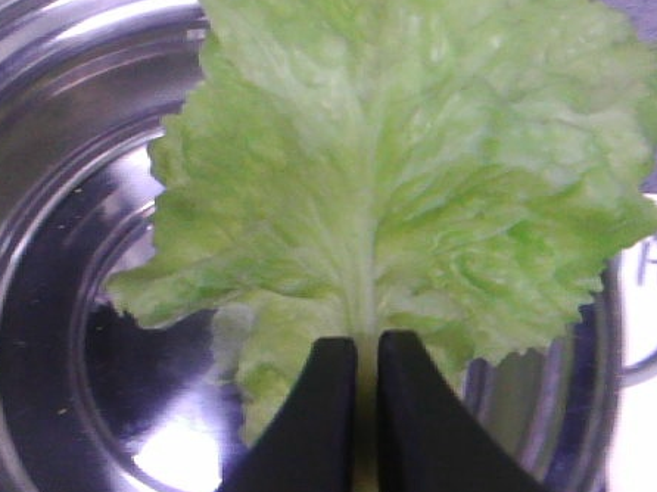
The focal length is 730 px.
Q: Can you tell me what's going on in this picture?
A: A dark two-fingered gripper is holding a frilly lettuce leaf by its stem over a shiny round metal container.
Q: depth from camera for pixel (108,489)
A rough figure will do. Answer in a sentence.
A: The depth is 28 cm.
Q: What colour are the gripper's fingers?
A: They are black or very dark grey.
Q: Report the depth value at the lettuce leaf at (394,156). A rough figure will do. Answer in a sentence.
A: That's 15 cm.
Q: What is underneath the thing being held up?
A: There is a shiny, round metal container, like a bowl or pot, underneath.
